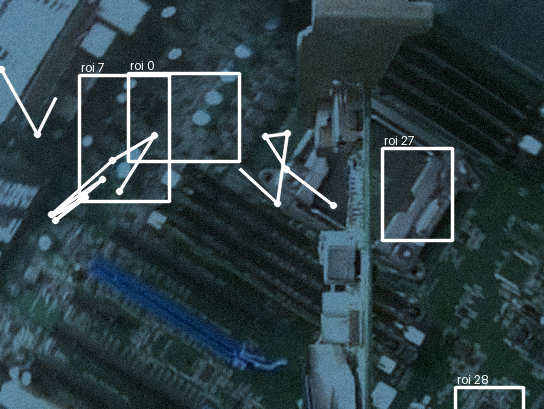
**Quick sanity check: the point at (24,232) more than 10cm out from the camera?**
yes

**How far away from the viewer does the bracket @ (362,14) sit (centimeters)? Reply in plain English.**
Roughly 11.5cm.

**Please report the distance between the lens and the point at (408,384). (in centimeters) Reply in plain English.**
Approximately 32.3cm.

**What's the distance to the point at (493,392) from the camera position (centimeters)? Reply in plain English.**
The point at (493,392) sits about 32.1cm away.

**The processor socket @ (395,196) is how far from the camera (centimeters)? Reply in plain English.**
Depth: 32.8cm.

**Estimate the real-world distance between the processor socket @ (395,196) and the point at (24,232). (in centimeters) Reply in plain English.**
Estimated: 20.1cm.

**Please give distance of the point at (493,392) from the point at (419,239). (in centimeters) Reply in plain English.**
It comes to 9.3cm.

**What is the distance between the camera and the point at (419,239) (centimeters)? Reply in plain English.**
It's roughly 32.4cm from the lens.

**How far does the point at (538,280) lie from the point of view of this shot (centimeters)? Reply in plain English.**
Looks like 32.4cm.

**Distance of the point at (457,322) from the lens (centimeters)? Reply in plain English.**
32.4cm from the camera.

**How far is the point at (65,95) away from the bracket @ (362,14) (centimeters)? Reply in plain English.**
Somewhere around 24.7cm.

